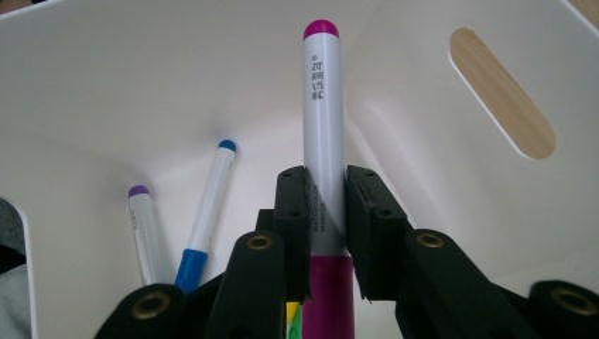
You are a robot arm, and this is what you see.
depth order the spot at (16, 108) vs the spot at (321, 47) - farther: The spot at (16, 108)
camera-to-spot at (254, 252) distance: 6.7cm
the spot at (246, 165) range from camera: 25.0cm
